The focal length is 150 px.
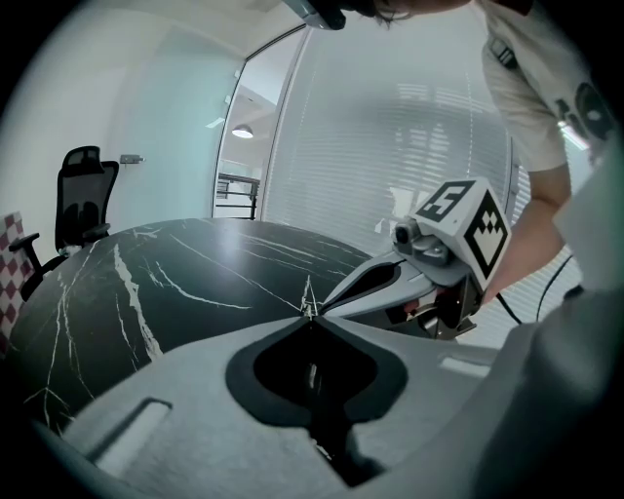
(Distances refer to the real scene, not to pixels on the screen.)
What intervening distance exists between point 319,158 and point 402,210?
0.428m

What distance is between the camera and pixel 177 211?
1.095m

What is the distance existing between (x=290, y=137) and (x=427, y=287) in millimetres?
886

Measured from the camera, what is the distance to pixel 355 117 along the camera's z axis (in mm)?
496

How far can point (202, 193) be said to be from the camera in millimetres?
1238

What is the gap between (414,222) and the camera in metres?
0.131

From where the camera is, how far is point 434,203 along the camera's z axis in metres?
0.119

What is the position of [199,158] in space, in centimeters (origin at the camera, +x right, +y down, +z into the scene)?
(-107.7, -85.5, 107.1)

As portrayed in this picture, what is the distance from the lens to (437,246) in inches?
4.08

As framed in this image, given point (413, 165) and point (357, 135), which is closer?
point (413, 165)

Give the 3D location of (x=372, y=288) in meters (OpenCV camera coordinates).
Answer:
(0.058, 0.040, 0.132)

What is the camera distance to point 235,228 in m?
0.460

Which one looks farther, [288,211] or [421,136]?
[288,211]

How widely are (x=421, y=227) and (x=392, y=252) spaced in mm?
54

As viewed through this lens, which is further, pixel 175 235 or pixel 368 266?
pixel 175 235

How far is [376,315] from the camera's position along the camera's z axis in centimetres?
11.1

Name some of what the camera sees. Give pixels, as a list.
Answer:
- glasses (308, 298)

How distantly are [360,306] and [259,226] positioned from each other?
0.502 m
